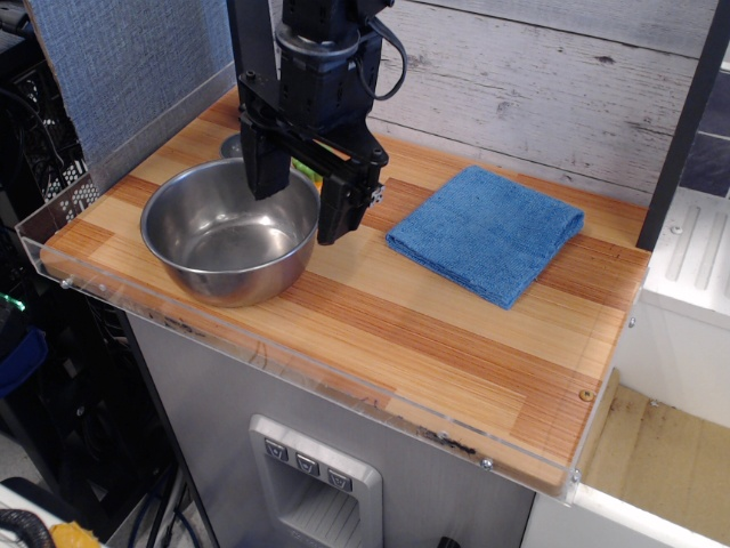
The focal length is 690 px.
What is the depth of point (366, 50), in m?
0.343
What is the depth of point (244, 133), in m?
0.382
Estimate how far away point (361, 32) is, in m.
0.337
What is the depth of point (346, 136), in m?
0.348
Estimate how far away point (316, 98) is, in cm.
33.5
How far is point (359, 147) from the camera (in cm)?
34.2
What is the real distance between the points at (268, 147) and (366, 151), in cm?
7.6
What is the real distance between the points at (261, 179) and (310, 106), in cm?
7.6
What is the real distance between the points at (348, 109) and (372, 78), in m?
0.020
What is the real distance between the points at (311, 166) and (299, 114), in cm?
3.2
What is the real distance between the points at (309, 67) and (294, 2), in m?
0.029
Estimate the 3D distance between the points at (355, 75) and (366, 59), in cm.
1.0
